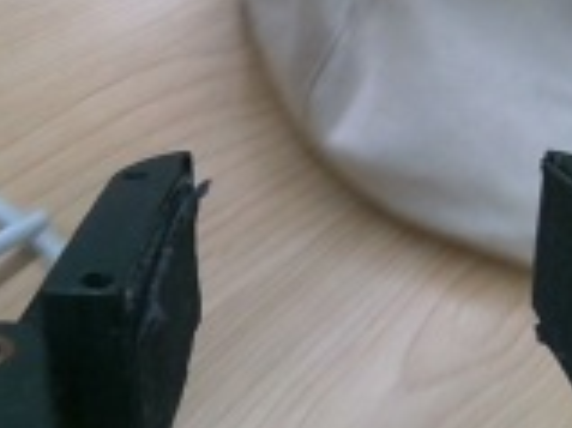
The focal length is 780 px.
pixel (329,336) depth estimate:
8.0in
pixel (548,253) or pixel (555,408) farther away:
pixel (555,408)
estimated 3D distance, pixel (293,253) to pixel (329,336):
1.0in
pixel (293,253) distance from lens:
8.5in
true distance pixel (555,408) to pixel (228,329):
3.3in
